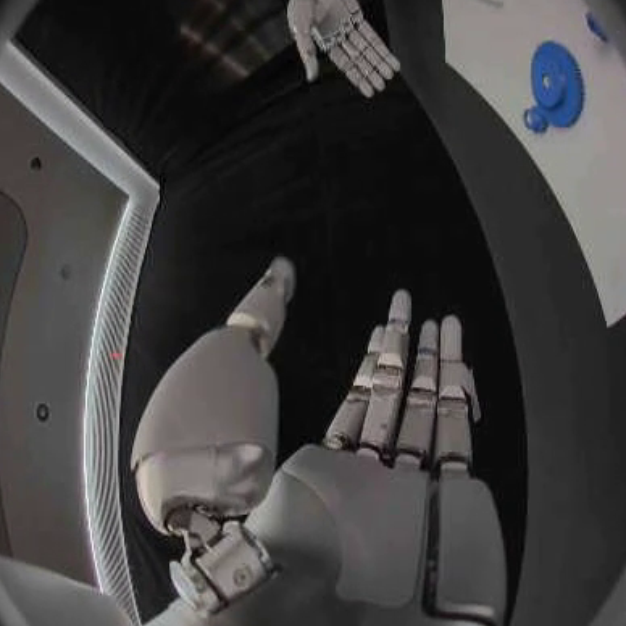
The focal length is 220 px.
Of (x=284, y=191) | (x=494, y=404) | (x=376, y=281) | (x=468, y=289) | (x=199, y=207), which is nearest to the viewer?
(x=494, y=404)

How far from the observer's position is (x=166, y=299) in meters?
1.036

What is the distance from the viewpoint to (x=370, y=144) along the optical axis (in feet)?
2.467

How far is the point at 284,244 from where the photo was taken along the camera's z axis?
0.797 meters

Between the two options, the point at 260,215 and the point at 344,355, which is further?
the point at 260,215

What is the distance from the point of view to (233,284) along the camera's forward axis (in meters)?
0.853

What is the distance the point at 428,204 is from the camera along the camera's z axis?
2.055 feet

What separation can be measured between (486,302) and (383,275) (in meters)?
0.305

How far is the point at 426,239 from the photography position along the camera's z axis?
1.953 feet

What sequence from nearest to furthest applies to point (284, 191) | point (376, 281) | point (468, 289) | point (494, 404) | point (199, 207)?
point (494, 404), point (468, 289), point (376, 281), point (284, 191), point (199, 207)

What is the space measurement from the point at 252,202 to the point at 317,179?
1.014 feet

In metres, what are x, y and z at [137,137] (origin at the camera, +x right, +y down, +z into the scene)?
(-1.196, -0.982, 1.032)

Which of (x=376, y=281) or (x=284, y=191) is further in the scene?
(x=284, y=191)

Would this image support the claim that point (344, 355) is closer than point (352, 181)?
Yes

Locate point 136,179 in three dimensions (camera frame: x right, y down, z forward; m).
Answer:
(-1.290, -0.798, 1.181)

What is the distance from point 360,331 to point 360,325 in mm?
17

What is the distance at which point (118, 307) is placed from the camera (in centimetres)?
108.4

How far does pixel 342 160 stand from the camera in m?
0.783

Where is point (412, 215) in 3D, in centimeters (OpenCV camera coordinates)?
(32.2, -25.6, 64.2)

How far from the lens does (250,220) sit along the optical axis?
2.934ft

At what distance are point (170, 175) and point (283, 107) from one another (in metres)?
1.002

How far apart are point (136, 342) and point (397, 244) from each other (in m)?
1.488

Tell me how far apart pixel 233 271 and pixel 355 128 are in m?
0.714
